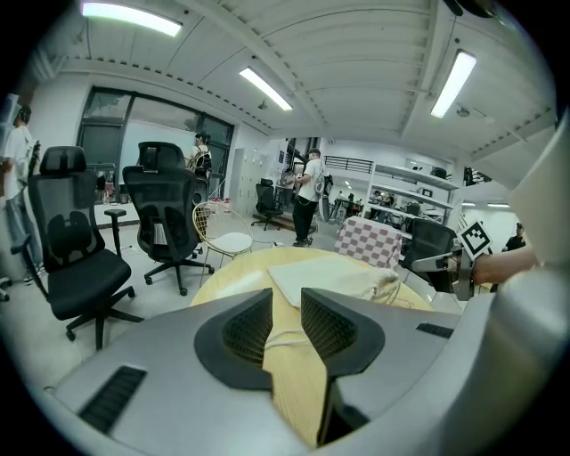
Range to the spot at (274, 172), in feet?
16.3 feet

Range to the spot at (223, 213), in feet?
10.0 feet

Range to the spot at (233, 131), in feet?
10.8 feet

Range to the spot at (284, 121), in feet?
11.1 feet

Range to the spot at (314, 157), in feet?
7.0 feet

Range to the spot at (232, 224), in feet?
9.5 feet

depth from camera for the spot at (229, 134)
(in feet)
10.8 feet

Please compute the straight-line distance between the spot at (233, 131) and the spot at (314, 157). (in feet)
9.1 feet

